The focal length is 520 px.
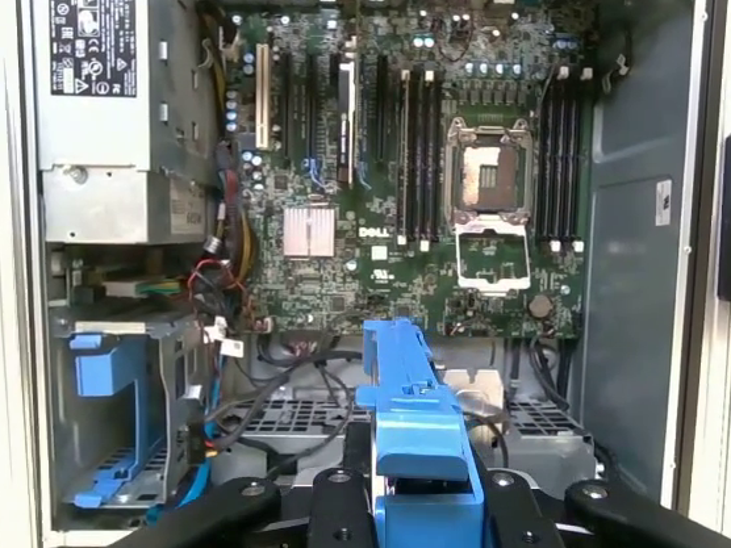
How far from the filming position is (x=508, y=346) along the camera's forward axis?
0.50 metres

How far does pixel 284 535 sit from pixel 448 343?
40.6cm

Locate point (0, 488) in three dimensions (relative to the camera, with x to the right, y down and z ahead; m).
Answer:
(-0.365, 0.214, 0.508)

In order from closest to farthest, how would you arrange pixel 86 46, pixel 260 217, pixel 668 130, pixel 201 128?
pixel 86 46
pixel 668 130
pixel 201 128
pixel 260 217

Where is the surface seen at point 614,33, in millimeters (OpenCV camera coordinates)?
(208, -201, 436)

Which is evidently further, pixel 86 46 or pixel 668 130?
pixel 668 130

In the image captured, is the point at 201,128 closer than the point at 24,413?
No

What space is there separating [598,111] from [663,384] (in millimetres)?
253

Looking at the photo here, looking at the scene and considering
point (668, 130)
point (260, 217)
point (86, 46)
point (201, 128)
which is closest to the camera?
point (86, 46)

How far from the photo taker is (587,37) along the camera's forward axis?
1.531 feet

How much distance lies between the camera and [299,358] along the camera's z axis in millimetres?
487

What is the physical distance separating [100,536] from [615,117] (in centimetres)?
49.6

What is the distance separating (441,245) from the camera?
18.73 inches

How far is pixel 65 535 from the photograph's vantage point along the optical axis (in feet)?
1.05

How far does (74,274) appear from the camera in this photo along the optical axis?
0.34 m

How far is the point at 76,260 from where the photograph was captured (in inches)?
13.65

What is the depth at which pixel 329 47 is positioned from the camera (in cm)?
46.1

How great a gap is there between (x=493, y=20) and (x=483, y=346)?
11.65 inches

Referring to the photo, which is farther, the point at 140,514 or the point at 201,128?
the point at 201,128

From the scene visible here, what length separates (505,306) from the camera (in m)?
0.48

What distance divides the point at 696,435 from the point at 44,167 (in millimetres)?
444

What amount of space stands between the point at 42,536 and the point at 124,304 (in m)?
0.16

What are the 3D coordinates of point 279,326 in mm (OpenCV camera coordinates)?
(-79, 49, 480)
